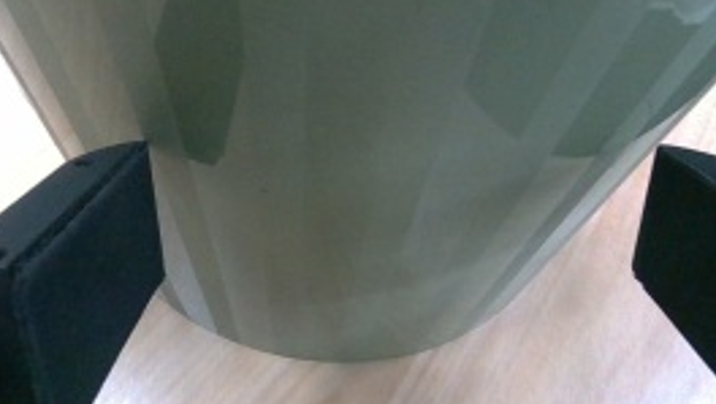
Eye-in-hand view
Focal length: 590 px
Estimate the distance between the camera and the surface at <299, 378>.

0.164 m.

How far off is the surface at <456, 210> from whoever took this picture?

0.110 m.

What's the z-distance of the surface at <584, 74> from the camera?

0.085 m.

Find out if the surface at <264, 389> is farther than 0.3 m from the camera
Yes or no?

No.

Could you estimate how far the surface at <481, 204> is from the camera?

0.109 m.

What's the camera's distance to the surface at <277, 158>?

0.098 m.

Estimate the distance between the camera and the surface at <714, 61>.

0.095 m.

